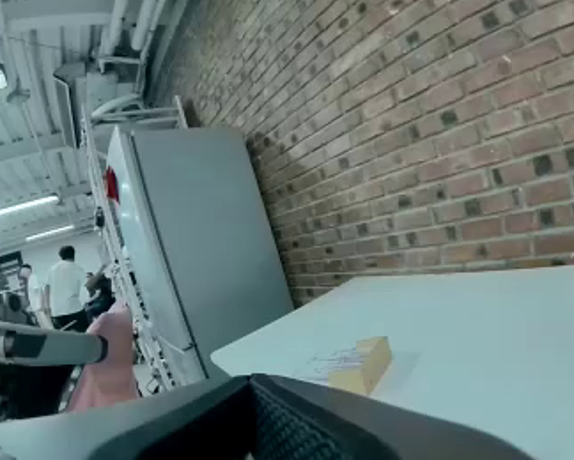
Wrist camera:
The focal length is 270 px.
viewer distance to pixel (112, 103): 55.3 inches.
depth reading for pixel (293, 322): 27.8 inches.
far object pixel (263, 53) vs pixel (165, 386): Pixel (165, 386).
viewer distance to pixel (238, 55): 46.8 inches.
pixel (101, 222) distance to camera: 55.4 inches.
